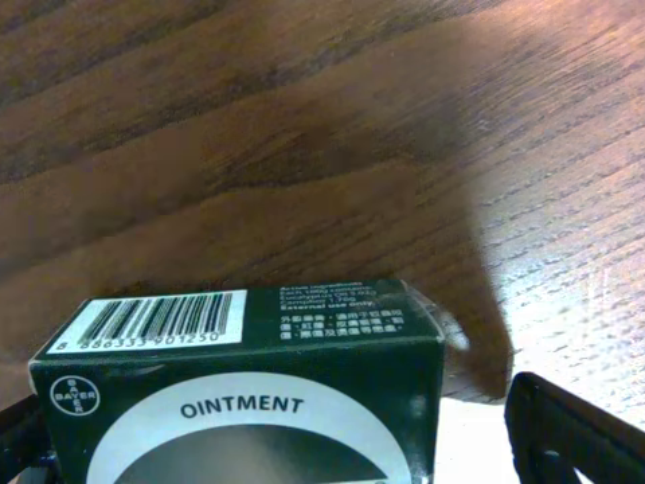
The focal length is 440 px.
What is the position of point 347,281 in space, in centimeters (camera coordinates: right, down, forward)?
(0.5, 0.8, 9.1)

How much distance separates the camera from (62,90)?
0.075 m

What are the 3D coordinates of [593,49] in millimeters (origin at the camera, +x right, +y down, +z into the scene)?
(48, -35, 82)

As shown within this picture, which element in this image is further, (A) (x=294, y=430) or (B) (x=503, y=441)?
(B) (x=503, y=441)

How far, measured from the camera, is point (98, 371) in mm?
62

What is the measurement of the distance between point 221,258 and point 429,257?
0.043 metres

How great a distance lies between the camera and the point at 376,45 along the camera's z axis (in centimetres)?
7.8

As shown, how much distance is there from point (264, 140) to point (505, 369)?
0.242 ft

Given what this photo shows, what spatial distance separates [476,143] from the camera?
85mm

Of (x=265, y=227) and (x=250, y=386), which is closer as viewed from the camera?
(x=250, y=386)

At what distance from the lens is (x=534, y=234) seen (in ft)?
0.302

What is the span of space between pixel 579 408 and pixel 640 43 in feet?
0.214

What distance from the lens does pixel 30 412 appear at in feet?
0.236

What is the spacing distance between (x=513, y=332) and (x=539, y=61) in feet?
0.182

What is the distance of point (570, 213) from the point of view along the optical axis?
3.59 inches

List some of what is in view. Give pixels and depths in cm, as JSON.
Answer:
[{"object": "dark green ointment box", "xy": [246, 370], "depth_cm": 6.5}]

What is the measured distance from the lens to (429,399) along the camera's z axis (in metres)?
0.069

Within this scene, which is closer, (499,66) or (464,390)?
(499,66)
